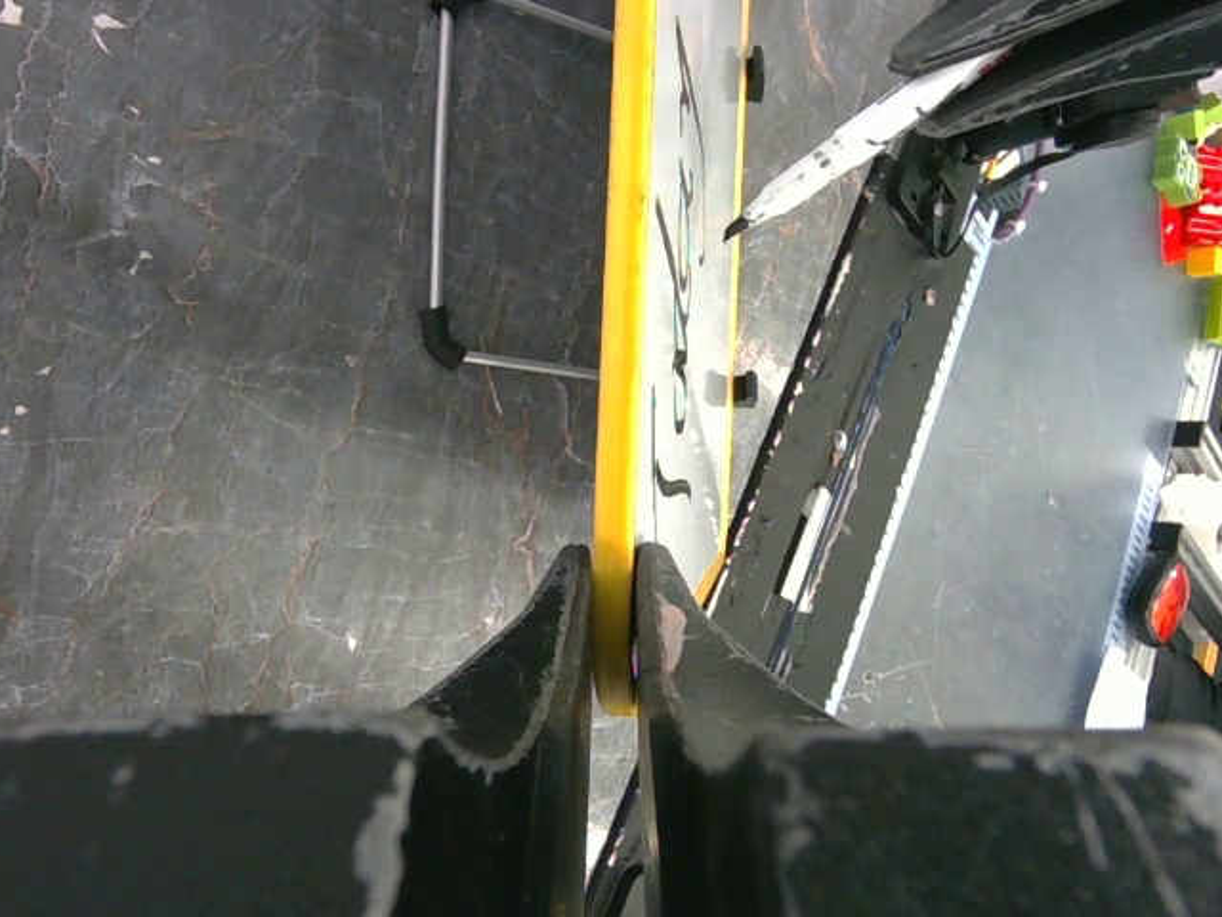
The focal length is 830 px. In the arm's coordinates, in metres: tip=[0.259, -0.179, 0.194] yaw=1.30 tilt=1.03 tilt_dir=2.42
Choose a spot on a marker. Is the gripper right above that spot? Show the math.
Marker: pixel (894, 113)
Going straight down, the gripper lands at: (316, 516)
Error right in the image ≈ 0.075 m
Error up in the image ≈ 0.098 m
Image right, in the arm's axes = (cos(yaw), sin(yaw)) = (cos(1.30), sin(1.30)) = (0.267, 0.964)
Image up, in the arm's axes = (-sin(yaw), cos(yaw)) = (-0.964, 0.267)
Move = error right · image right + error up · image up = 0.075 · (0.267, 0.964) + 0.098 · (-0.964, 0.267) = (-0.074, 0.098) m
Target = tip + move = (0.259, -0.179) + (-0.074, 0.098) = (0.185, -0.081) m
Distance to move = √((-0.074)² + 0.098²) = 0.123 m
Lined up (within 0.02 m)? 0.123 ≥ 0.02, so no
